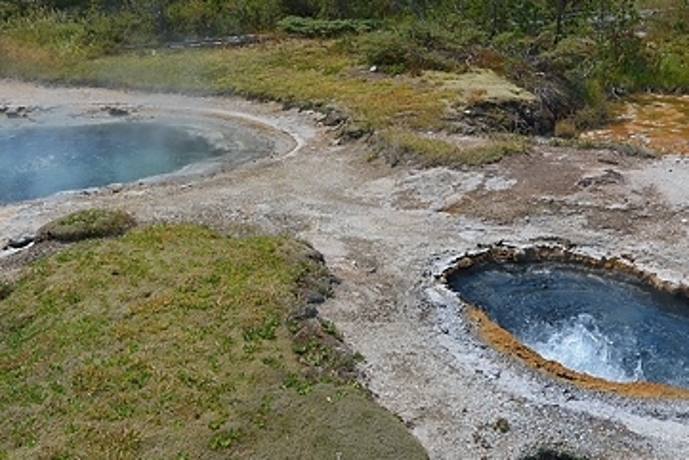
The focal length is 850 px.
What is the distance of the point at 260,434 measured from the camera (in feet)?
25.4

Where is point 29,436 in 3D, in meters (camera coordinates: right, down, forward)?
(-2.73, 1.77, 7.79)

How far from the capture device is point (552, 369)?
371 inches

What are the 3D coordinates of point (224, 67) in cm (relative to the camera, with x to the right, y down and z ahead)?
(-332, -456, 2370)

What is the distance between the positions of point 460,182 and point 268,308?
5.94 metres

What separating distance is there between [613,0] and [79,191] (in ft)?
52.9

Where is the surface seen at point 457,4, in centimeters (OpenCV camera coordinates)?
(362, -723, 2663)

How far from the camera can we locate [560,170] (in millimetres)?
15221

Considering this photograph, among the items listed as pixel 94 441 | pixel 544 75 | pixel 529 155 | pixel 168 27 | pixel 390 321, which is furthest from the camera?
pixel 168 27

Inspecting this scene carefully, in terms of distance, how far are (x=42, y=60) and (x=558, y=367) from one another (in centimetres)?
2021

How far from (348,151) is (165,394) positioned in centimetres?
942

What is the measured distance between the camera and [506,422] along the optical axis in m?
8.12

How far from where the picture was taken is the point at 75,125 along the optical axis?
20218 mm

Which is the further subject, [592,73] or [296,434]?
[592,73]

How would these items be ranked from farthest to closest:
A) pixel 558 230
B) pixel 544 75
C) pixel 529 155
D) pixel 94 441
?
1. pixel 544 75
2. pixel 529 155
3. pixel 558 230
4. pixel 94 441

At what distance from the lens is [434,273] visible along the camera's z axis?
11.5 metres

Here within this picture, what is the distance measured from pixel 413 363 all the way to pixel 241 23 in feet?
68.3

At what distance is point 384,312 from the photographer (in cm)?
1041

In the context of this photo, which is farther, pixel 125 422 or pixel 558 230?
pixel 558 230

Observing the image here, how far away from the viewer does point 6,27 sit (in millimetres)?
28181

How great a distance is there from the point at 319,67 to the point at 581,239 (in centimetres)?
1219

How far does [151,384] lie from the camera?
8.46 m

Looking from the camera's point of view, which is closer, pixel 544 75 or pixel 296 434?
pixel 296 434
